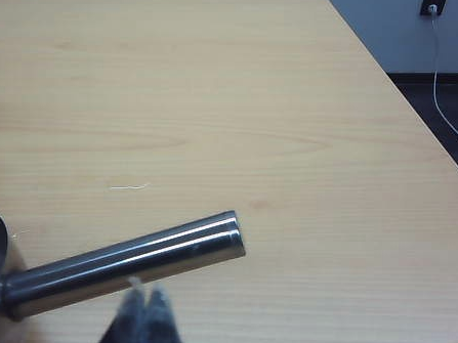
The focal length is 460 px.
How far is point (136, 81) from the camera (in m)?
0.458
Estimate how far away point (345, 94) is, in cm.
44.2
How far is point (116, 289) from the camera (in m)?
0.188
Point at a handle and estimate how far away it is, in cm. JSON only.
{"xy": [209, 241], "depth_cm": 18.1}
